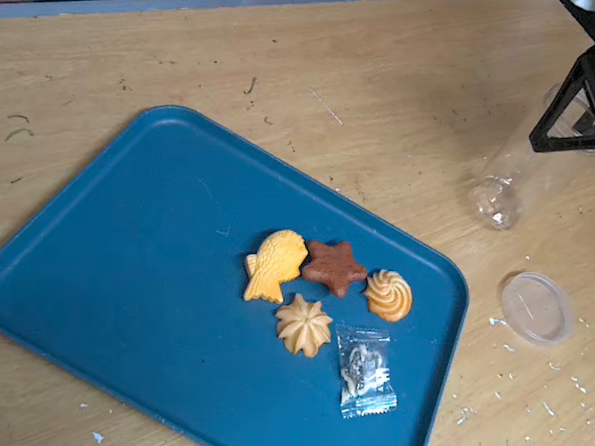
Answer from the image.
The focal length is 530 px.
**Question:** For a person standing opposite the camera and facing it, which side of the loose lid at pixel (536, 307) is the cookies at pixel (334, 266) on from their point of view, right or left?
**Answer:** right

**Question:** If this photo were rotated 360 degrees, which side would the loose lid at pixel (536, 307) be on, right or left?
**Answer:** right

